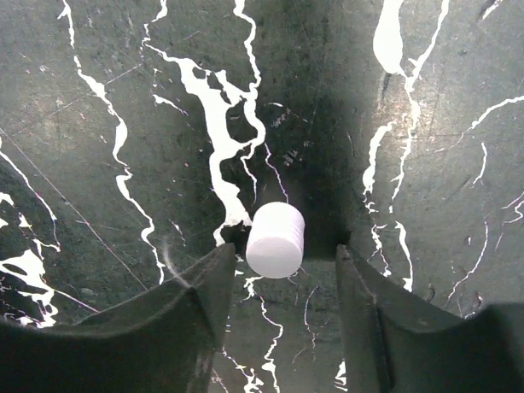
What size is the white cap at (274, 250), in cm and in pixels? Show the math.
Real size ≈ 2.8 cm
Edge pixels: (270, 278), (281, 202)
Apparent size = √((281 - 270)² + (278 - 202)²) = 77 px
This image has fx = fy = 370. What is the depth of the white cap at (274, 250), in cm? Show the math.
Distance = focal length · real size / apparent size = 370 · 2.8 / 77 = 13.5 cm
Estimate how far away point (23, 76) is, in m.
0.115
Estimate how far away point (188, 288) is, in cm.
9.6
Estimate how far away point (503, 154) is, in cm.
12.8
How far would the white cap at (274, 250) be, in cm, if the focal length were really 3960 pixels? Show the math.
Distance = focal length · real size / apparent size = 3960 · 2.8 / 77 = 144.0 cm
